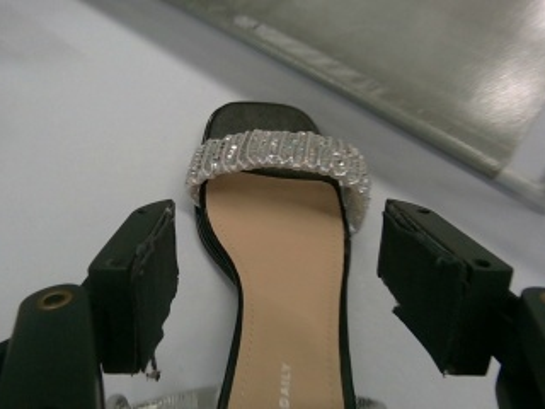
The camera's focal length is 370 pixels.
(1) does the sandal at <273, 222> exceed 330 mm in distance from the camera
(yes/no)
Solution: No.
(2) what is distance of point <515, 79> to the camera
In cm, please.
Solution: I'd say 28.3 cm.
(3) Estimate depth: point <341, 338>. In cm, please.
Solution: Roughly 16.6 cm.
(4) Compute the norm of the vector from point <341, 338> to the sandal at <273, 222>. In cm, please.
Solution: It comes to 6.7 cm.
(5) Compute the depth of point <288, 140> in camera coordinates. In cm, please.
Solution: Looks like 19.1 cm.
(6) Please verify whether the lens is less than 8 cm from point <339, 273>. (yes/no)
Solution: No.
